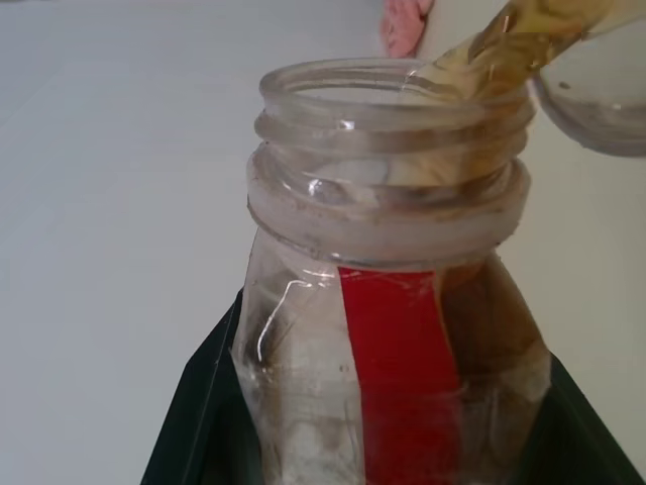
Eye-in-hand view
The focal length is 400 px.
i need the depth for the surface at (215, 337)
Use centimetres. Approx. 7.4 centimetres
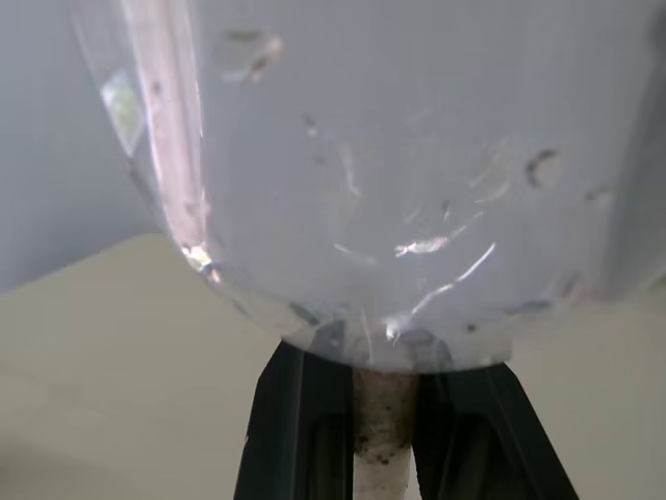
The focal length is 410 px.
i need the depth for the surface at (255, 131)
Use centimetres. Approx. 7.0 centimetres
